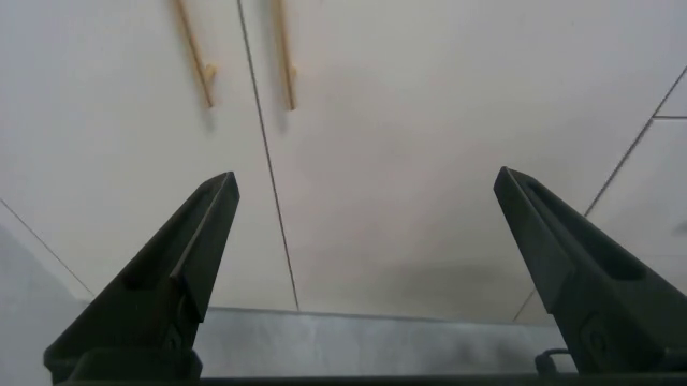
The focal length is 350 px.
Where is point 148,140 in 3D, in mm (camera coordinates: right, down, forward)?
(-223, -66, 401)

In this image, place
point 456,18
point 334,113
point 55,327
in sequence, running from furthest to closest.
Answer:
point 55,327 → point 334,113 → point 456,18

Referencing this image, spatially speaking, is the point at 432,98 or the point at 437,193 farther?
the point at 437,193

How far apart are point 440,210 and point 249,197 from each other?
0.252 metres

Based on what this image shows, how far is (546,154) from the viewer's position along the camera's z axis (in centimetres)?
39.2

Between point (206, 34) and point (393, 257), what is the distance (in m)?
0.387

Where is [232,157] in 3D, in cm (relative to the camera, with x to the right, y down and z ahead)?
(-13.0, -4.9, 41.3)

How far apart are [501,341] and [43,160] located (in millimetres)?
858

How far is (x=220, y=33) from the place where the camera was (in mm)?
315

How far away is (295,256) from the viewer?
0.550 m

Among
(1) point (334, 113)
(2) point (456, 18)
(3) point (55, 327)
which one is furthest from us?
(3) point (55, 327)

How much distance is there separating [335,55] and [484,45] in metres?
0.134

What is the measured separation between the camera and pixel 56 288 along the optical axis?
63.7cm

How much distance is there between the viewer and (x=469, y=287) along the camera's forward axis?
59.4 cm

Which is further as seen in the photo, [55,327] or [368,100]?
[55,327]

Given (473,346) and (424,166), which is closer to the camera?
(424,166)

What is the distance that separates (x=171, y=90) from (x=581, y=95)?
1.345ft

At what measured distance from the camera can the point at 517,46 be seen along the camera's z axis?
31.1 cm

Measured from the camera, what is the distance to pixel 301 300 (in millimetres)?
646

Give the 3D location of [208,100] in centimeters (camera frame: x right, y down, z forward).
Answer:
(-12.9, -9.5, 33.7)

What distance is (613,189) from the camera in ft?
1.396

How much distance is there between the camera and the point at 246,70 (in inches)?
13.33

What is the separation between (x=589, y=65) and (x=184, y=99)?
396 mm
